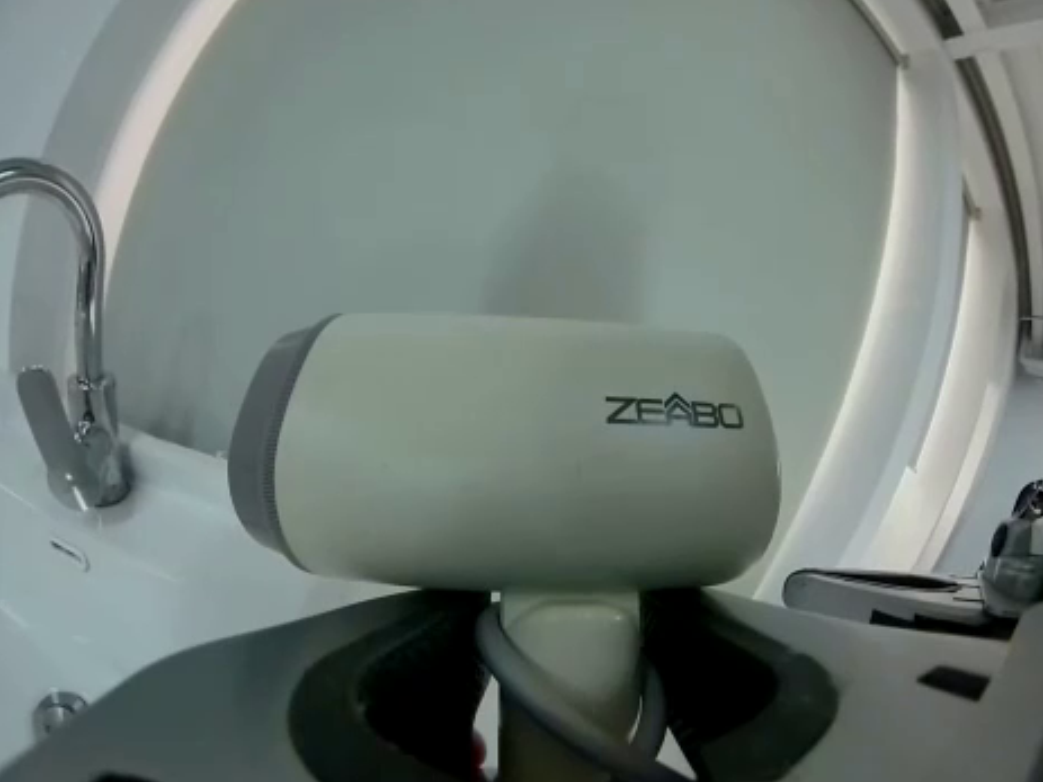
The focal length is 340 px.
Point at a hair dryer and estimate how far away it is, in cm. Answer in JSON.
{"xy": [512, 451], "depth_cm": 6.0}
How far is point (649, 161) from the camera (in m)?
0.434
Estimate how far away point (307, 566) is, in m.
0.063
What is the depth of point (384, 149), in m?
0.327
